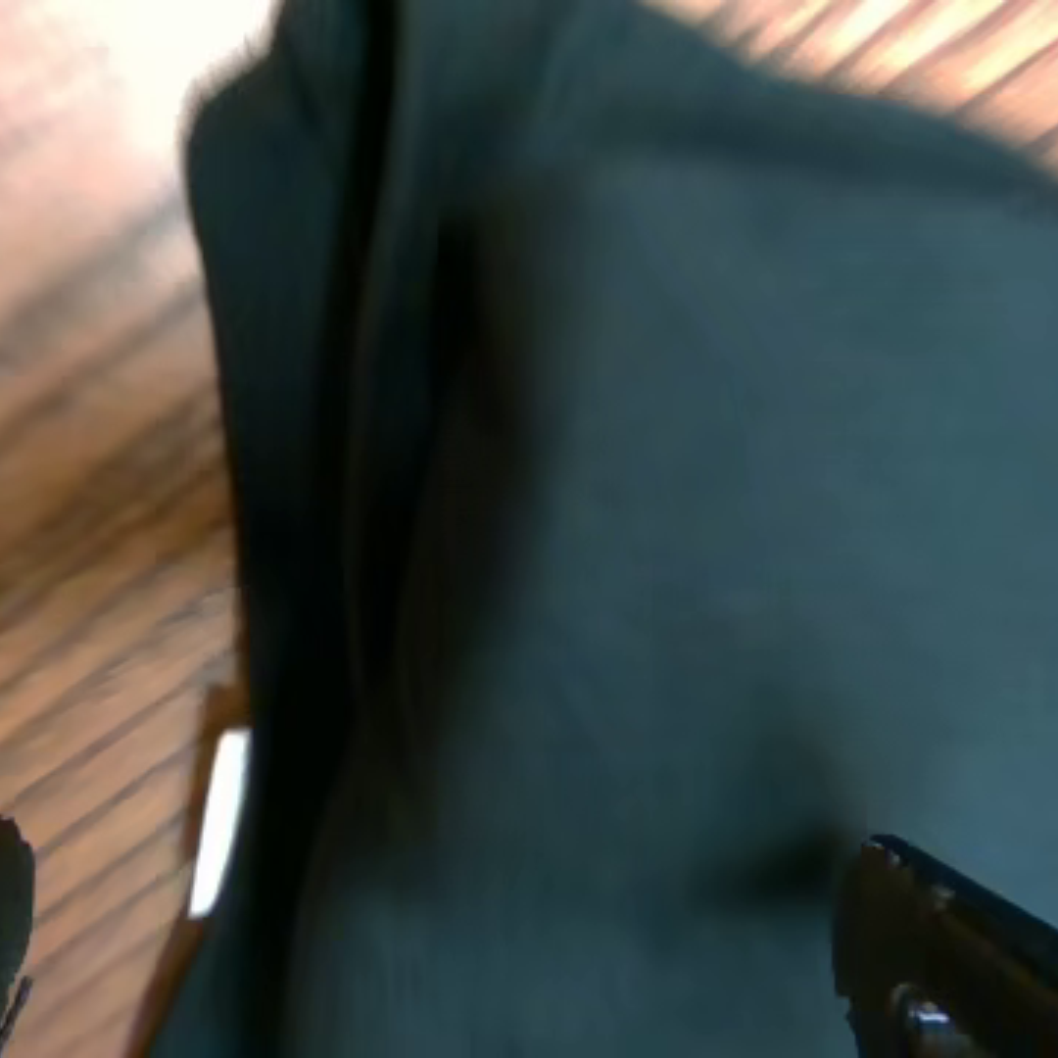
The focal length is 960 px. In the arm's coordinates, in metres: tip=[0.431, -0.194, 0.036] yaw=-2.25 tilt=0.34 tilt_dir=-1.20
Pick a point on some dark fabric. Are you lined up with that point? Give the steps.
Dark fabric: at (806, 501)
Where the gripper would land: (390, 740)
Gap right in the picture ≈ 0.060 m
Gap up in the picture ≈ 0.033 m
Picture right, in the arm's axes = (cos(yaw), sin(yaw)) = (cos(-2.25), sin(-2.25)) = (-0.628, -0.778)
Picture up, in the arm's axes = (-sin(yaw), cos(yaw)) = (0.778, -0.628)
Move = gap right · picture right + gap up · picture up = 0.060 · (-0.628, -0.778) + 0.033 · (0.778, -0.628) = (-0.012, -0.067) m
Goal = tip + move = (0.431, -0.194) + (-0.012, -0.067) = (0.419, -0.261) m
Length of the move = √((-0.012)² + (-0.067)²) = 0.068 m
Lined up (within 0.02 m)? 0.068 ≥ 0.02, so no
